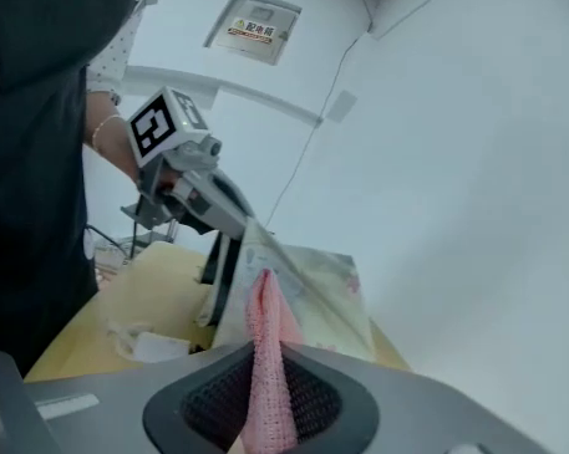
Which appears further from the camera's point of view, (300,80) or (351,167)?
(300,80)

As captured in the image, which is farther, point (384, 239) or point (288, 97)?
point (288, 97)

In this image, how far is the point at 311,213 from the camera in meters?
1.048

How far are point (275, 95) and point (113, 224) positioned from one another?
1.399 metres

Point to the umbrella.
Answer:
(319, 291)

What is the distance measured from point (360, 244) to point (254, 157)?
0.841 meters

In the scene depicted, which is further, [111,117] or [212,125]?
[212,125]

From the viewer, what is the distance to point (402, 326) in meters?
0.381

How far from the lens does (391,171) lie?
604 millimetres

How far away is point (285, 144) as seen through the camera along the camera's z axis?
3.801 feet

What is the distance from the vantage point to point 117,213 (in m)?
1.037

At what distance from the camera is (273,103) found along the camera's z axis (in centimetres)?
107.2

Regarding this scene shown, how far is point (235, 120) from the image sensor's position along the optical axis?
3.494 feet

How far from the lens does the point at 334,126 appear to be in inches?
43.84

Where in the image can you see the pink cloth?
(265, 348)

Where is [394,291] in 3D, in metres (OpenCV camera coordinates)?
(0.294, 0.164, 0.449)

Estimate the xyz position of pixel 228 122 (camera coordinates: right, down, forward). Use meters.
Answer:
(-0.328, -0.649, 1.060)

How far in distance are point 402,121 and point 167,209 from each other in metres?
0.790

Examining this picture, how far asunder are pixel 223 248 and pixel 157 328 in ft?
0.476
